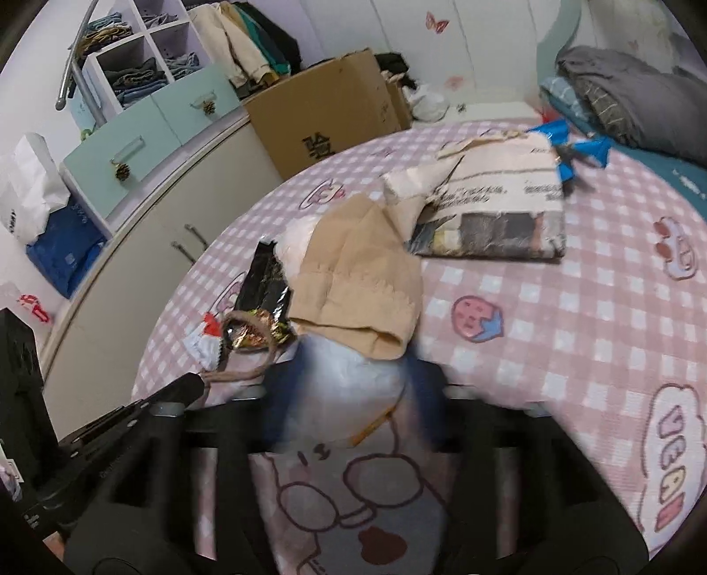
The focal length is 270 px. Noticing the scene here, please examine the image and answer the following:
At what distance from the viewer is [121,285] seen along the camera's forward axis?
0.493 metres

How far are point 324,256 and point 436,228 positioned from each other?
3.19 inches

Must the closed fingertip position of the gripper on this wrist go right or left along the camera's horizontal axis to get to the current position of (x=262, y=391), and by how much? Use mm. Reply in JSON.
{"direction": "left", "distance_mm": 31}

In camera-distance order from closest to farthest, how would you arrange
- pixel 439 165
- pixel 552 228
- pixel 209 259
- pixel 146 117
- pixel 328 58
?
1. pixel 552 228
2. pixel 439 165
3. pixel 209 259
4. pixel 146 117
5. pixel 328 58

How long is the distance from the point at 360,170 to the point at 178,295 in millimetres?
253

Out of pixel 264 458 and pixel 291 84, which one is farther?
pixel 291 84

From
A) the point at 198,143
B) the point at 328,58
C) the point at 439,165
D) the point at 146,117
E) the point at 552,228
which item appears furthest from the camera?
the point at 328,58

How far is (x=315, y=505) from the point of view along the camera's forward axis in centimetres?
9.3

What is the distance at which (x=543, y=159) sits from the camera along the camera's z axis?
14.6cm

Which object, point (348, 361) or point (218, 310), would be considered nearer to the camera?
point (348, 361)

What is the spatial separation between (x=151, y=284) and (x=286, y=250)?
66.2 cm

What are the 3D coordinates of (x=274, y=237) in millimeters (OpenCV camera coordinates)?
(-80, -35, 261)

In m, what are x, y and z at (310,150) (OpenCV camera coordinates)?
(-0.161, -0.445, 0.919)

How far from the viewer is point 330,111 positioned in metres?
0.784

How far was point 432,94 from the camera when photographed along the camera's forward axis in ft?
3.516

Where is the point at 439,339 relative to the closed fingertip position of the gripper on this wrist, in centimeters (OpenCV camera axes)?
(4.2, -0.2, 0.3)

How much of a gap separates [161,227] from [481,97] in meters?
1.560

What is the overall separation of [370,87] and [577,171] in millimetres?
809

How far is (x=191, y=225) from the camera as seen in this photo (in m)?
0.696

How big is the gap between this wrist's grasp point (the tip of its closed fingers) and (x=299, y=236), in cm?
6.6

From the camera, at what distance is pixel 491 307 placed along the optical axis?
132 millimetres

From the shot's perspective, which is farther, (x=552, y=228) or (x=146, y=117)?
(x=146, y=117)

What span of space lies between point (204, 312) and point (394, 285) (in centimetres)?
18.9

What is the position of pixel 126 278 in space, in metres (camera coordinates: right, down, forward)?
(-0.574, 0.015, 0.506)

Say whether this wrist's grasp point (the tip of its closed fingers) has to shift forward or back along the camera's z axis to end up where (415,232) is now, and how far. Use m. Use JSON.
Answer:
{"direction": "forward", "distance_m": 0.049}

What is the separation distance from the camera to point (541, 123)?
2.769 feet

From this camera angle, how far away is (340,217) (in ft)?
0.480
